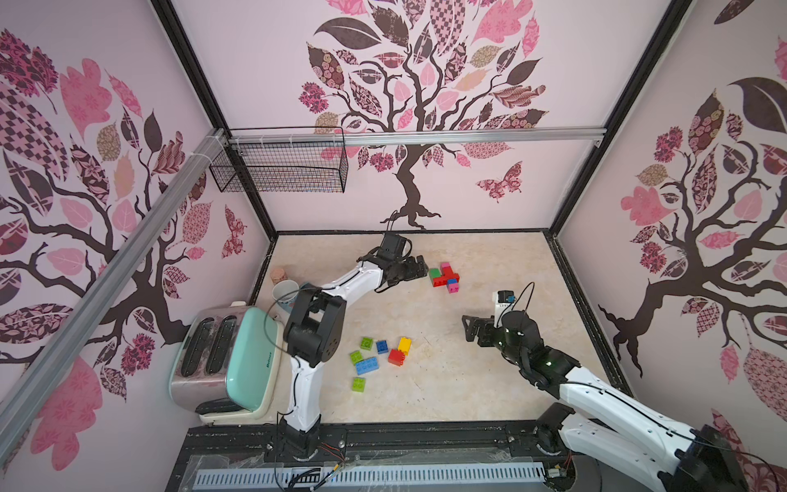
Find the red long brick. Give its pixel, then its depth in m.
(437, 281), 1.056 m
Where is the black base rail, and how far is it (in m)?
(394, 443), 0.765 m
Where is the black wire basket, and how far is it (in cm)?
(242, 167), 100.0 cm
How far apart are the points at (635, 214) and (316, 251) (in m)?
1.067
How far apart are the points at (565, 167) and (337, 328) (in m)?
1.008
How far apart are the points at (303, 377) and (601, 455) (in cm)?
58.9
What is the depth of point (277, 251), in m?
1.182
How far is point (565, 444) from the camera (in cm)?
63.3
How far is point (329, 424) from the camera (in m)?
0.798
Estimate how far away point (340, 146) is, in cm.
92.3
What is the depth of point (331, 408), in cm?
81.7
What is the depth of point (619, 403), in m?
0.496
